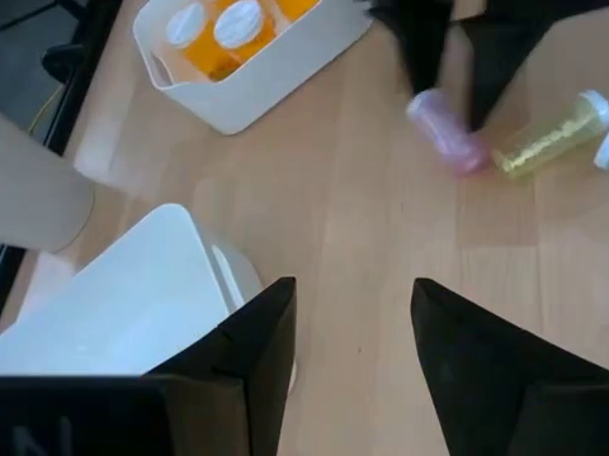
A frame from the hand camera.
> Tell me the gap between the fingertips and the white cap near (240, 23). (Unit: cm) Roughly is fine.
approximately 30cm
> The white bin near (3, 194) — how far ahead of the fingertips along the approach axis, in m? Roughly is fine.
approximately 0.26m
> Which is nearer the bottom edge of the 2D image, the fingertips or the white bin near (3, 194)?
the fingertips
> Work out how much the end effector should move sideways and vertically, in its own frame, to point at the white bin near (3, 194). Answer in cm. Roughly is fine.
left 29cm, then down 4cm
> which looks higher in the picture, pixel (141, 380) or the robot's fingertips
the robot's fingertips
